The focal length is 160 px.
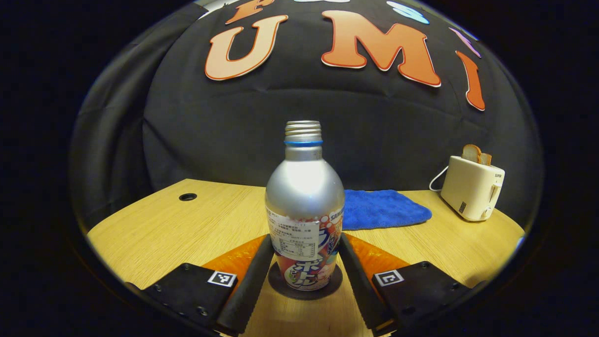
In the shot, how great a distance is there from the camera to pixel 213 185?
1.497 feet

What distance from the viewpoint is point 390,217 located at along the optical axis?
10.43 inches

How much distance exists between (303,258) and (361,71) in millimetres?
433

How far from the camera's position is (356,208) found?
1.017 ft

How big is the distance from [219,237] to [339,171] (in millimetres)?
332

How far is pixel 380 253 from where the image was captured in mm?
93

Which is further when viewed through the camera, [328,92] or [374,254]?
[328,92]

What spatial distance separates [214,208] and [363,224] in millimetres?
329

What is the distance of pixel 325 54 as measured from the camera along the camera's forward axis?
30.0 cm

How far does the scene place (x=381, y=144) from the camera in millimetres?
370

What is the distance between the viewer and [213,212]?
306 mm

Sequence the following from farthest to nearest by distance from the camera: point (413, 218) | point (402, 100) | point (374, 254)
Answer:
1. point (402, 100)
2. point (413, 218)
3. point (374, 254)

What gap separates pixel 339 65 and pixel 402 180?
1.353 feet

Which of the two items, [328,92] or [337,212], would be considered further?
[328,92]

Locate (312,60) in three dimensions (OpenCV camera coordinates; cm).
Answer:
(3.1, -31.3, 31.3)

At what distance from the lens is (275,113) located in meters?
0.376

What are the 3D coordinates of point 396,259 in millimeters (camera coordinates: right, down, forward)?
(71, 76, 80)

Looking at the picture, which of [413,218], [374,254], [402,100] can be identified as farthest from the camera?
[402,100]

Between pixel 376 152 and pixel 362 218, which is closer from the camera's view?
pixel 362 218

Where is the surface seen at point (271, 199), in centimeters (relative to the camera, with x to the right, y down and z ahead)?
(-1.9, 2.4, 10.5)

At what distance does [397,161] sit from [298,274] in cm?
40.9

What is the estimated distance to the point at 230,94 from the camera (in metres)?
0.373

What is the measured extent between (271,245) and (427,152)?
51.4cm
